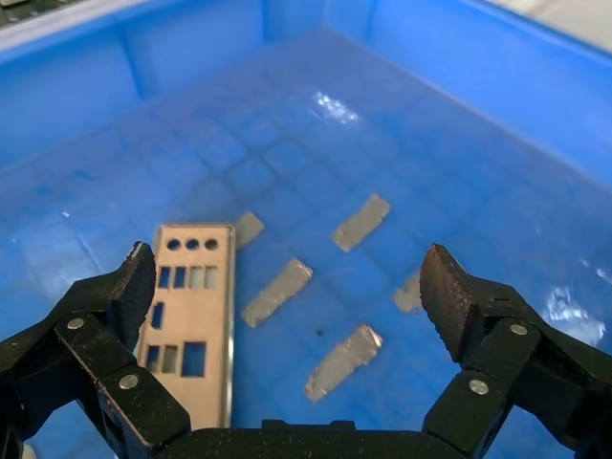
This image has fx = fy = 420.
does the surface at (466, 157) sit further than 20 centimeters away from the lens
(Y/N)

Y

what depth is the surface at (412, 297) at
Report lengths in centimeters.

25.6 centimeters from the camera.

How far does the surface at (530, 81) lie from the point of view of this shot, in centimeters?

33.8 centimeters or so.

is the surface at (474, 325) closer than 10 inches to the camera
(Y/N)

Y

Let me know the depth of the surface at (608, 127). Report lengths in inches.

12.4 inches or so.

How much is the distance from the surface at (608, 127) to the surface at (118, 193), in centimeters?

Straight line: 36.0 centimeters.

